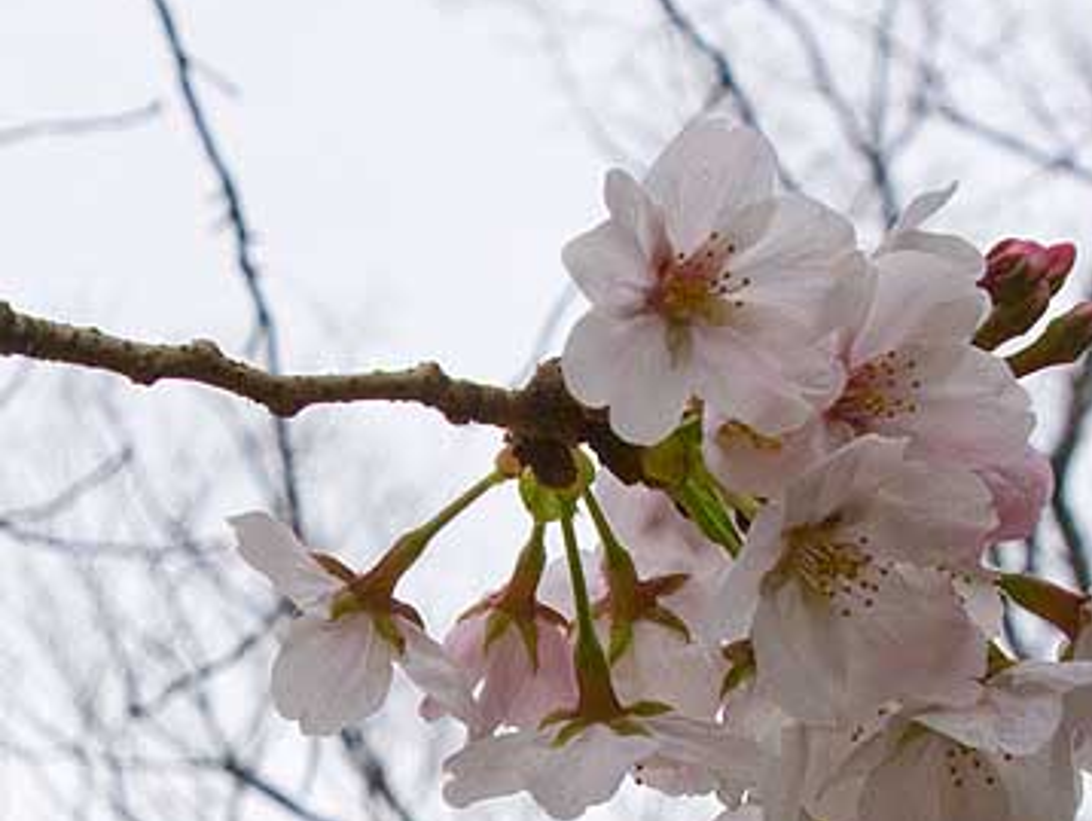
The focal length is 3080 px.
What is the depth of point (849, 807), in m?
0.325
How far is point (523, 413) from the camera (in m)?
0.325
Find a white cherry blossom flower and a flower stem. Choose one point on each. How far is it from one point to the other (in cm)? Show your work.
White cherry blossom flower: at (700, 285), depth: about 31.9 cm
Flower stem: at (587, 636), depth: about 34.8 cm
Difference in the image plane: about 3.6 cm
Depth difference = 34.8 - 31.9 = 2.9 cm
Distance = sqrt(difference in the image plane^2 + depth difference^2) = sqrt(3.6^2 + 2.9^2) = 4.6 cm
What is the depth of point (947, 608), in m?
0.315
